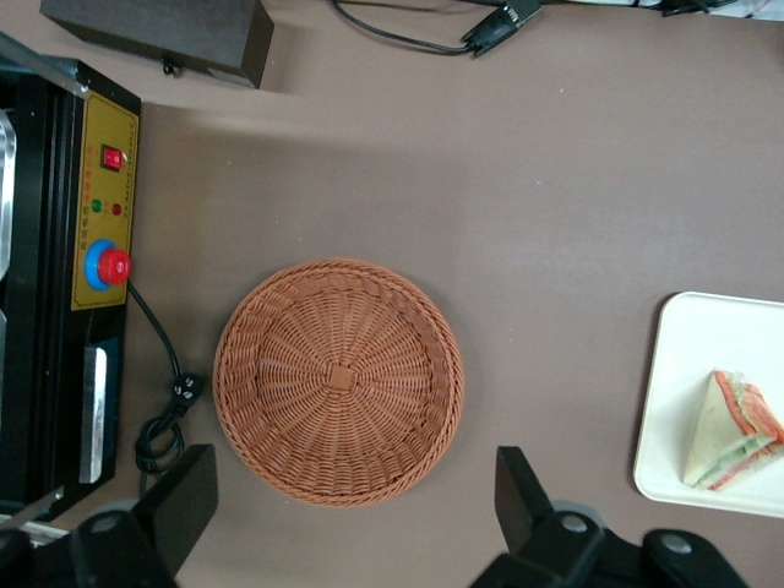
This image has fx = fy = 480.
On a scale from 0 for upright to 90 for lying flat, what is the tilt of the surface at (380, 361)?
89°
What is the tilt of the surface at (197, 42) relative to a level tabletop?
2°
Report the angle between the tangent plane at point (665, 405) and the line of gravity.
89°
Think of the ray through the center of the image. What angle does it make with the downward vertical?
4°
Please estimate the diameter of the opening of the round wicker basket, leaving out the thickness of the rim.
11 inches
